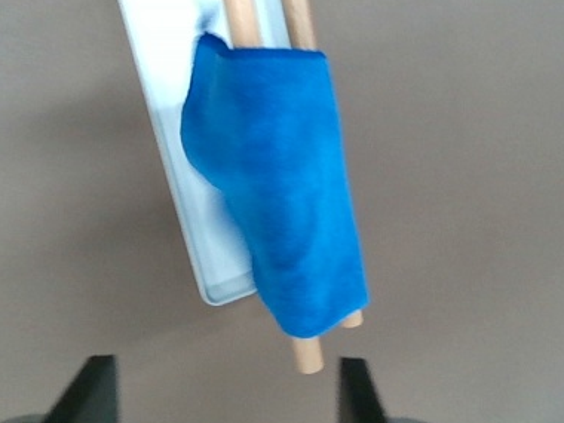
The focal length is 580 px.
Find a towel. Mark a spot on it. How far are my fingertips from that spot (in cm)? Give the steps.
Where the fingertips would meet: at (226, 407), depth ~ 16.4 cm
Towel: at (260, 110), depth ~ 27.7 cm
Forward = object depth - fingertip depth = 27.7 - 16.4 = 11.3 cm
Right of the fingertips ~ 0.9 cm
Down from the fingertips ~ -10.1 cm
Total distance = sqrt(forward**2 + right**2 + down**2) = sqrt(11.3**2 + 0.9**2 + (-10.1)**2) = 15.2 cm
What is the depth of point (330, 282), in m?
0.316
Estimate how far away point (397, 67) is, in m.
0.452
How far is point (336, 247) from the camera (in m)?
0.318
